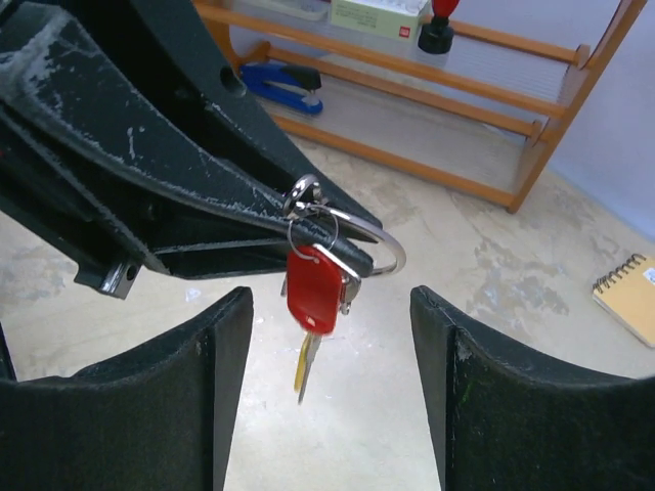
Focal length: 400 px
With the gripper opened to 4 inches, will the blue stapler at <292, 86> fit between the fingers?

yes

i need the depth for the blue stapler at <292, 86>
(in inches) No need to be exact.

25 inches

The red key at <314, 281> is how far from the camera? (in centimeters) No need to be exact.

14 centimeters

